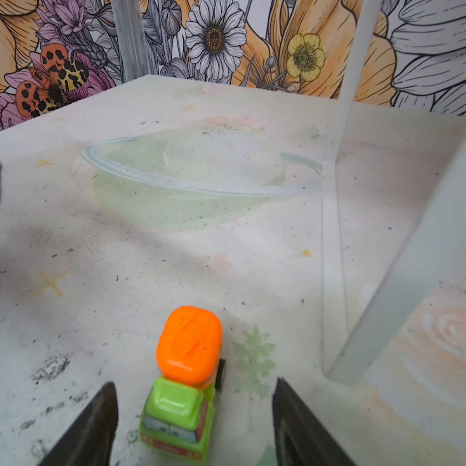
Question: Let me know the depth of the orange-and-green truck. Measure in cm. A rough figure will do.
Answer: 9 cm.

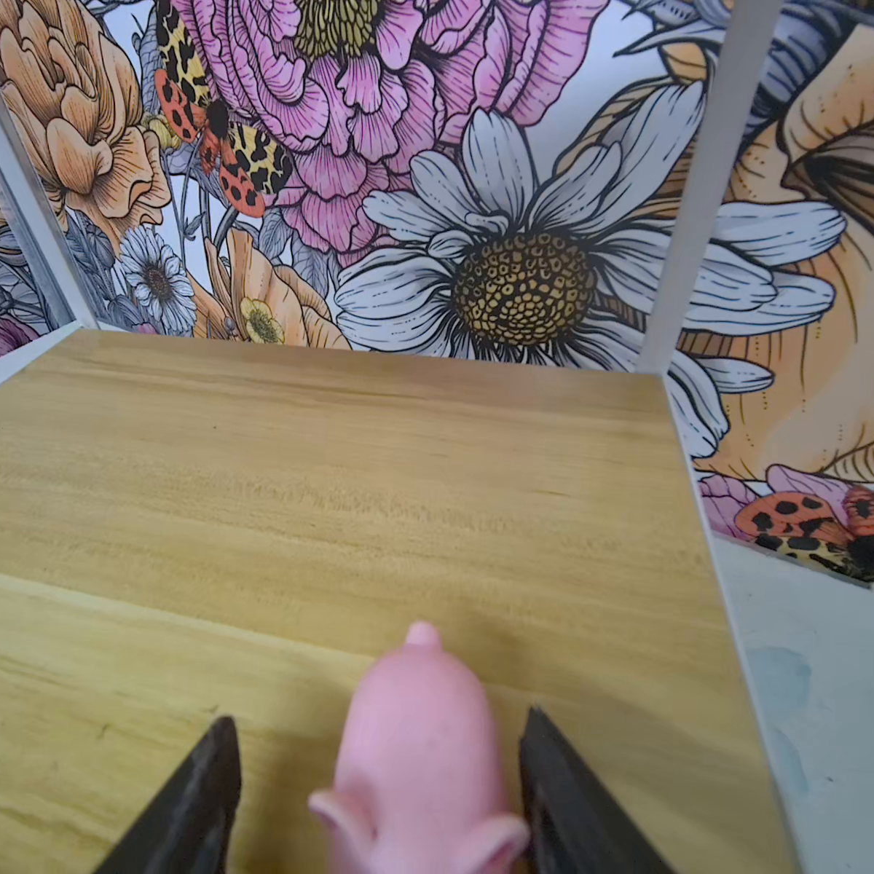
Question: Let me know the depth of the pink pig. Measure in cm. A rough figure will do.
Answer: 8 cm.

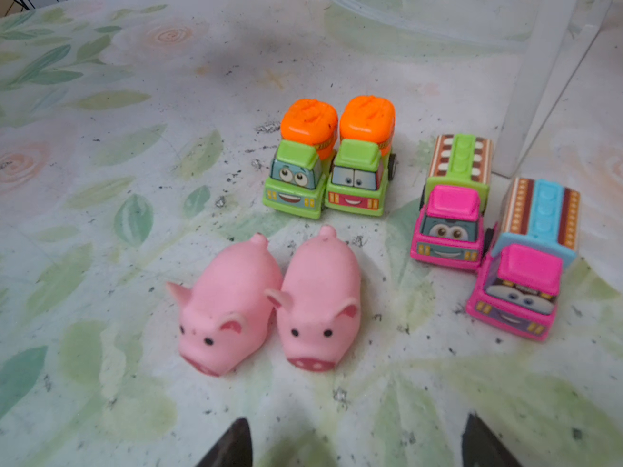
Question: Let me know the depth of the pink pig at pixel x=227, y=311. Measure in cm. A rough figure will do.
Answer: 11 cm.

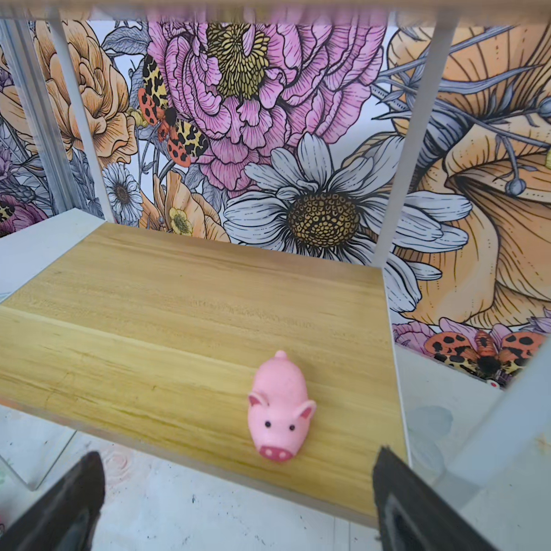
Question: Let me know the depth of the pink pig. Measure in cm. A rough figure will do.
Answer: 15 cm.

